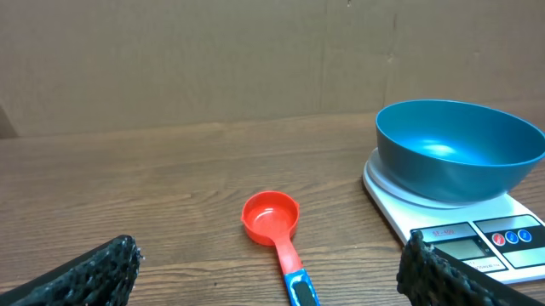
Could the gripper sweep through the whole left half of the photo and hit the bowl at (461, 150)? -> no
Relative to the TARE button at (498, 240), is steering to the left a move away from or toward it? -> away from
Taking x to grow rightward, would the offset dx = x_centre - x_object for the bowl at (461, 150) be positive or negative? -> negative
